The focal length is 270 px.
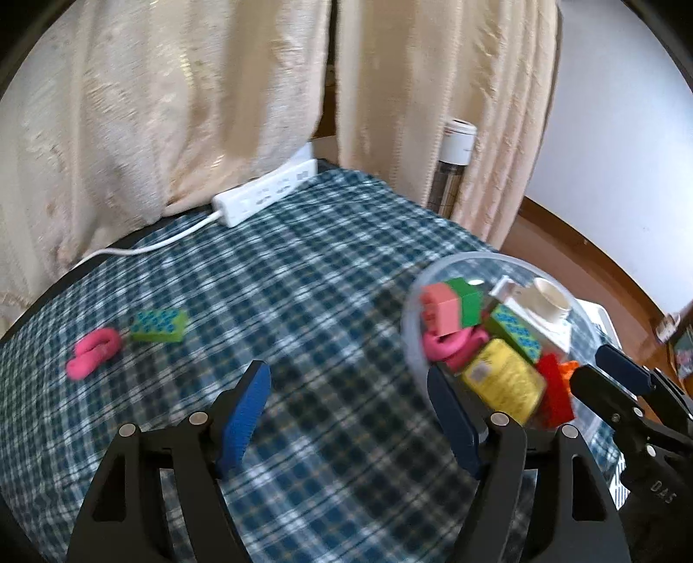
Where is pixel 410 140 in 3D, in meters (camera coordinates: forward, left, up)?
(0.451, -0.124, 0.301)

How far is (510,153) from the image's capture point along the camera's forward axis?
0.874 m

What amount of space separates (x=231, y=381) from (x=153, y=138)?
0.306 m

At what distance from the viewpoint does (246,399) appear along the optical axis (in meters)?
0.088

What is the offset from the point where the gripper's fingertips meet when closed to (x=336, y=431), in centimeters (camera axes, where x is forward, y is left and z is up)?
(4.1, 0.8, -6.3)

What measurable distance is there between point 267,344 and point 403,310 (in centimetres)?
12.7

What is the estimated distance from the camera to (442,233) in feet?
1.113

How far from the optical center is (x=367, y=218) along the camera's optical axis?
35.4cm

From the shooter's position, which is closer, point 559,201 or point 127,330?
point 127,330

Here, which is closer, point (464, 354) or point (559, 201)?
point (464, 354)

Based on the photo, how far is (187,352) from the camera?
20.4 centimetres

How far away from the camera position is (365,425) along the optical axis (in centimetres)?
17.5

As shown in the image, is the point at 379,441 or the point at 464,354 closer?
the point at 379,441

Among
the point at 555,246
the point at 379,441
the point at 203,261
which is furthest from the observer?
the point at 555,246

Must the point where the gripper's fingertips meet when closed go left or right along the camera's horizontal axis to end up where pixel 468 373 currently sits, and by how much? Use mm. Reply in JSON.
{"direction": "right", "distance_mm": 83}

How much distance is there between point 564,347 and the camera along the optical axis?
18.2 cm

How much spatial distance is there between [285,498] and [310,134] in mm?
440

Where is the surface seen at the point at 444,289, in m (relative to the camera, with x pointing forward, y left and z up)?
(0.206, -0.078, 0.003)

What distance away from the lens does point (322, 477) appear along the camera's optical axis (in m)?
0.148

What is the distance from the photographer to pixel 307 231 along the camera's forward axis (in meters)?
0.329

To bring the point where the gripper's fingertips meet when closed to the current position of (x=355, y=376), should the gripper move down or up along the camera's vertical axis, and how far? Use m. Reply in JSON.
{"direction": "down", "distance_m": 0.030}

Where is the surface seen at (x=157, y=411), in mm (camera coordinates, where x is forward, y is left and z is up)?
(163, 158, -98)

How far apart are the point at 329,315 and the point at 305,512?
165mm

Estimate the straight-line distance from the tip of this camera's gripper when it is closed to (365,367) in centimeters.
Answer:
8.1

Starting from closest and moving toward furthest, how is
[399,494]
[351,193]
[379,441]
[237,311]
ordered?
[399,494] < [379,441] < [237,311] < [351,193]

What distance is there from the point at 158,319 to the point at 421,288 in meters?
0.247

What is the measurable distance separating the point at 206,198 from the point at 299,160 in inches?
6.44
